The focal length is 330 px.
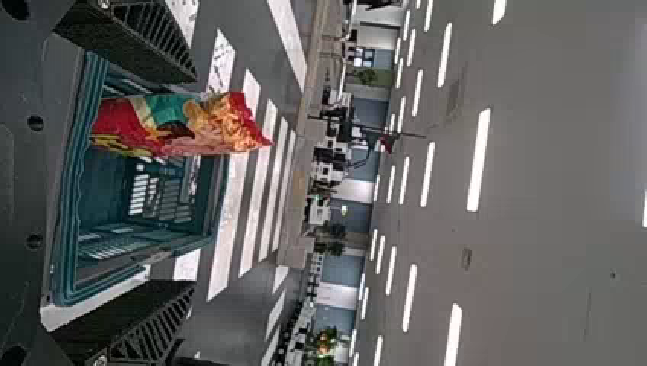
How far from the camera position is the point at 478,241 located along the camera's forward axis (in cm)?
375.8

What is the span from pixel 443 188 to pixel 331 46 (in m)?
3.83

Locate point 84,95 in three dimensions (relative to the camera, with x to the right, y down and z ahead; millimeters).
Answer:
(-170, -62, 234)

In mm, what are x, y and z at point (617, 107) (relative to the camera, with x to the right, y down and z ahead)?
(1839, -464, 2054)

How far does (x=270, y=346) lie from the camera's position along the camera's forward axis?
7640mm

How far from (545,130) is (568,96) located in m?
0.33

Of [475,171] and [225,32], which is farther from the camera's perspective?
[475,171]

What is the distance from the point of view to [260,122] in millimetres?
3894

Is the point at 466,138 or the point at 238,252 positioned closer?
the point at 238,252

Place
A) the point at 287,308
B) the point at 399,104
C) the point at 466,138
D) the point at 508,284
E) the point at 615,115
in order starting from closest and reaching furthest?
the point at 615,115
the point at 508,284
the point at 466,138
the point at 287,308
the point at 399,104

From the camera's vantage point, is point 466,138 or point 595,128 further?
point 466,138

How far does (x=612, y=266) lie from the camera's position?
6.206 feet

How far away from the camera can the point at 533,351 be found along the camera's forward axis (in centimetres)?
247.0

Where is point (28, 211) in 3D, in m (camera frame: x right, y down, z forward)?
(-0.126, 0.013, 0.139)

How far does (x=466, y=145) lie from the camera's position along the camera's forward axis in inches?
184.41

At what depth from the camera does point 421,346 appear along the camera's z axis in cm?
512.3

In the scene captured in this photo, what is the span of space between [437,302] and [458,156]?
2.17m

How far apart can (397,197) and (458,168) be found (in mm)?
4725

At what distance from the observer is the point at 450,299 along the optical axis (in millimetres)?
4306

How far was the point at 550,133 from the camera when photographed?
2713 mm

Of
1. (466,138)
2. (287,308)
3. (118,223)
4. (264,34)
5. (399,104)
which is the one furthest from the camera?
(399,104)

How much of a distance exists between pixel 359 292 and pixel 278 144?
12284mm

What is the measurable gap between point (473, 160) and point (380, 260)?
7.02 metres
